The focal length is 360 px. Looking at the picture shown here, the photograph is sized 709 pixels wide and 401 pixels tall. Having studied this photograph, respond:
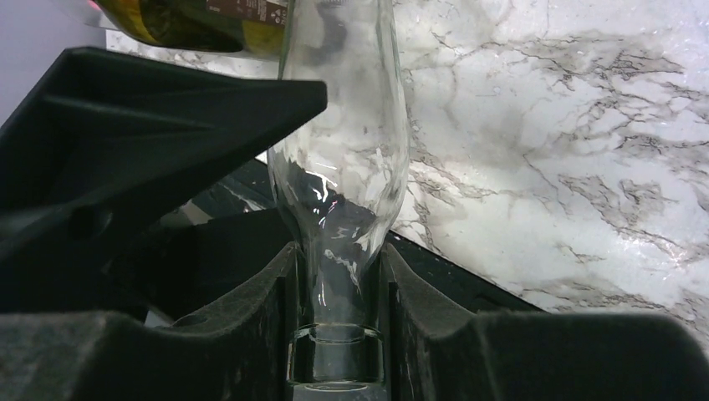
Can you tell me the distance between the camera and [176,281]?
0.163 metres

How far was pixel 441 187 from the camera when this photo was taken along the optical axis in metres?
0.350

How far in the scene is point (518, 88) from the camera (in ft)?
0.965

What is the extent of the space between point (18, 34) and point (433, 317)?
824mm

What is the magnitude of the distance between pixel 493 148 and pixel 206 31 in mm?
248

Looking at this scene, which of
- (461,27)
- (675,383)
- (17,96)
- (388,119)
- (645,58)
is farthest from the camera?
(17,96)

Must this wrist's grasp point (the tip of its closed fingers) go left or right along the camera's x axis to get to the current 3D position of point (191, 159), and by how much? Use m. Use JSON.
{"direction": "left", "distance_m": 0.039}

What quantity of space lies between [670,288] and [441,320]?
11.52 inches

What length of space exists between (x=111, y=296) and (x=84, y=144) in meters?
0.052

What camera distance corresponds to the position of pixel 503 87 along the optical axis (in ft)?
0.985

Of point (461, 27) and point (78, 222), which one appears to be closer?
point (78, 222)

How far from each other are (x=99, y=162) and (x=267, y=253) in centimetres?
7.9

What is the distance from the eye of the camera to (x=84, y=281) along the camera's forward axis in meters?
0.085

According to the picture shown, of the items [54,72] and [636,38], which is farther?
[636,38]

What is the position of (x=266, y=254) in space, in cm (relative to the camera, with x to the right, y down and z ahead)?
(-4.1, 2.3, 16.5)

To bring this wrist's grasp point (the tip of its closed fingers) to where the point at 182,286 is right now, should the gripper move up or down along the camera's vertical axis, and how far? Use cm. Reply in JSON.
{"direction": "down", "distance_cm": 1.9}

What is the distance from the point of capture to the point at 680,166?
247 mm

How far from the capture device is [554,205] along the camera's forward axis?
297 millimetres

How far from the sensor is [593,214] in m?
0.283

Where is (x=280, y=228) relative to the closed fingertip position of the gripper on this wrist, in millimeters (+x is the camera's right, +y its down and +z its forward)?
(-31, -7, 22)

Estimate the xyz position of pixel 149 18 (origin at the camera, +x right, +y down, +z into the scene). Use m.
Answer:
(-0.139, -0.123, 0.240)

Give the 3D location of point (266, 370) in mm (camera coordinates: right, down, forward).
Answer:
(-20, 38, 82)

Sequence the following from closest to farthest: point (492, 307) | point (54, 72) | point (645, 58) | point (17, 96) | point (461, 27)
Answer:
point (54, 72) → point (645, 58) → point (461, 27) → point (492, 307) → point (17, 96)

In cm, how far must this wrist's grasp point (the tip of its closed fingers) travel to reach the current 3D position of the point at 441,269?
24.2

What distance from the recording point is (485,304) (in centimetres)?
34.5

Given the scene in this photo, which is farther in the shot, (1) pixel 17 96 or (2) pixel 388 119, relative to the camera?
(1) pixel 17 96
